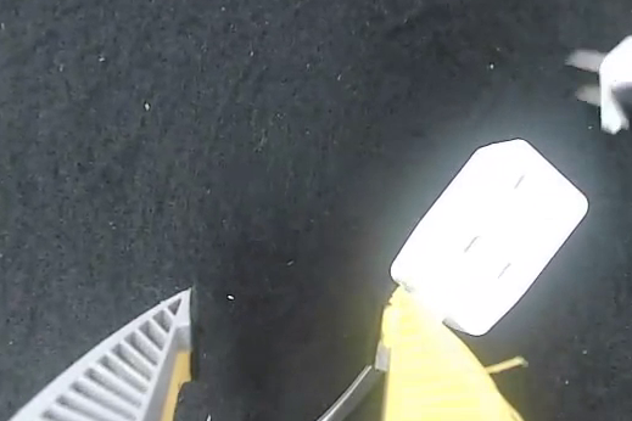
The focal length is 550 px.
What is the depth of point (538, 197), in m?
0.148
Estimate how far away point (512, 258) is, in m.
0.148
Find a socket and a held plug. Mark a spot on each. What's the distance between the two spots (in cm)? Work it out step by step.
Socket: pixel (491, 239), depth ≈ 14.8 cm
Held plug: pixel (625, 82), depth ≈ 15.5 cm
Gap in the image plane ≈ 6.0 cm
Depth gap = 15.5 − 14.8 = 0.7 cm
Straight-line distance = √(gap in the image plane² + depth gap²) = √(6.0² + 0.7²) = 6.0 cm
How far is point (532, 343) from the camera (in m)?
0.168
